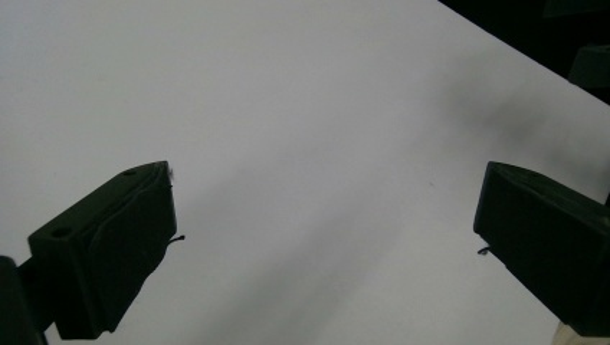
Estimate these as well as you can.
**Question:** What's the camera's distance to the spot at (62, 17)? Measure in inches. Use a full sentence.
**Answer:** The spot at (62, 17) sits 10.2 in from the camera.

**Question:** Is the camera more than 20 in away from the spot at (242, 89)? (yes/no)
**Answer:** No

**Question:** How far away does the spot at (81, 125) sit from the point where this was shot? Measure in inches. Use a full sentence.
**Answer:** The estimated depth of the spot at (81, 125) from the camera is 8.3 in.

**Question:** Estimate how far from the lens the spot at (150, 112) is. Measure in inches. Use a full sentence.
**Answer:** The range from the camera to the spot at (150, 112) is 9.0 in.

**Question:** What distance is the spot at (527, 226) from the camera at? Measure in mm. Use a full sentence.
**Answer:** The spot at (527, 226) is at a depth of 74 mm.

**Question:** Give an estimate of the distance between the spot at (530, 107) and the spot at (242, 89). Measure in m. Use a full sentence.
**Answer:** Taking depth into account, the spot at (530, 107) and the spot at (242, 89) are 0.306 m apart.

